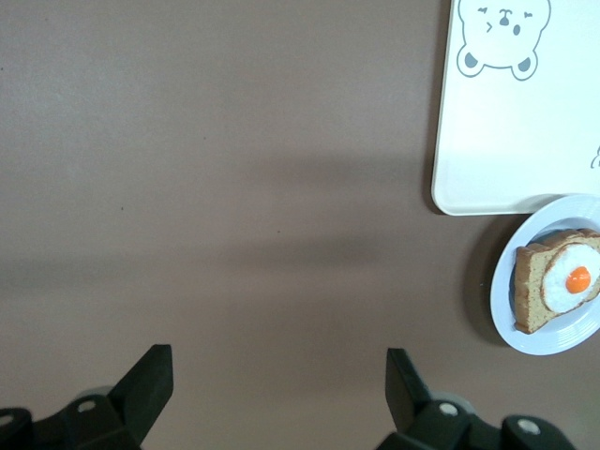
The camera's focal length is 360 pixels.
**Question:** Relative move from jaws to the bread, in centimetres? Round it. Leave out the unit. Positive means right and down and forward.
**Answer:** [+29, +0, +26]

